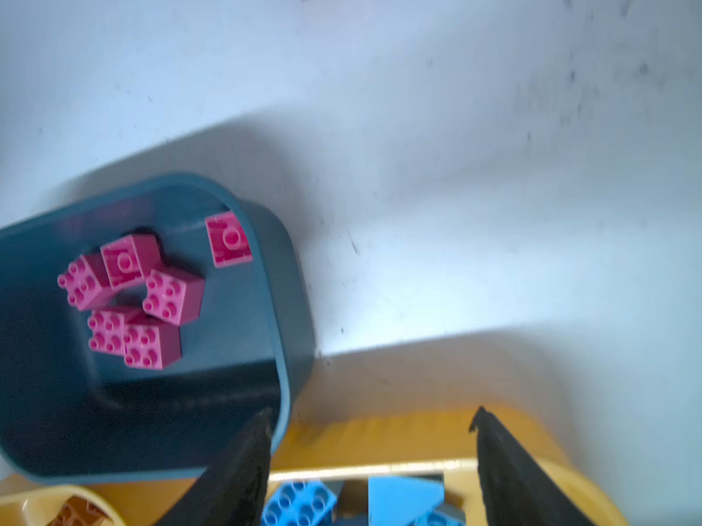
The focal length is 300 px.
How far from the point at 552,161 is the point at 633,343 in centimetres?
11.6

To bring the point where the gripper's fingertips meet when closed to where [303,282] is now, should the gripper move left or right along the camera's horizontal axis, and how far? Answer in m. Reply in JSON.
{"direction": "left", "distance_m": 0.041}

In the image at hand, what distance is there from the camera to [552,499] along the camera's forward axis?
0.191 feet

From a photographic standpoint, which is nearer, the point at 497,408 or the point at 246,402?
the point at 497,408

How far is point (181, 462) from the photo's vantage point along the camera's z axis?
196 millimetres

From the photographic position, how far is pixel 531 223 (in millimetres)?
177

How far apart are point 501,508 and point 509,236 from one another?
145 millimetres

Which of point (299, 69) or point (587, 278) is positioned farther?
point (299, 69)

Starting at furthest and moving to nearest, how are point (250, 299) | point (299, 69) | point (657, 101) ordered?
point (250, 299)
point (299, 69)
point (657, 101)

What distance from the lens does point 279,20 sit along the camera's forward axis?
20.7cm

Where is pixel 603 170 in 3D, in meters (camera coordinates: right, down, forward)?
(0.150, -0.051, 0.162)

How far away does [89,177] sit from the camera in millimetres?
270

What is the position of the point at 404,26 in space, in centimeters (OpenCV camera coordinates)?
(3.5, -14.2, 18.5)

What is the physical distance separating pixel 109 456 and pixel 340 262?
0.686ft

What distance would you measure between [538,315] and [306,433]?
0.577ft

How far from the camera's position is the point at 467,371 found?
0.650ft

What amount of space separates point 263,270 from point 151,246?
0.458 ft

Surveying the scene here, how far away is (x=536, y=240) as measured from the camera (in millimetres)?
177

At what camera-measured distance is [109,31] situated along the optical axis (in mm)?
246

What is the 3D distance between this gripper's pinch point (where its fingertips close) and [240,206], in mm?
119

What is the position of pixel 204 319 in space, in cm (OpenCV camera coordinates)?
(-11.7, 4.3, 25.1)

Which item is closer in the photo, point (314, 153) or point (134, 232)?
point (314, 153)

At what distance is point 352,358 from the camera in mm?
220

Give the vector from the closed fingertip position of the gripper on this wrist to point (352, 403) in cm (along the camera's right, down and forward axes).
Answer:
(-0.5, 5.0, 12.9)

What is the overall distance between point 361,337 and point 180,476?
133 millimetres

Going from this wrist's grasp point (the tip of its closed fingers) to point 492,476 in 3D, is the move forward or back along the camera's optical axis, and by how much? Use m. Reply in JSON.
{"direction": "back", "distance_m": 0.017}

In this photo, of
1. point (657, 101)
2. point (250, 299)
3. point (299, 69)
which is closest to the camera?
point (657, 101)
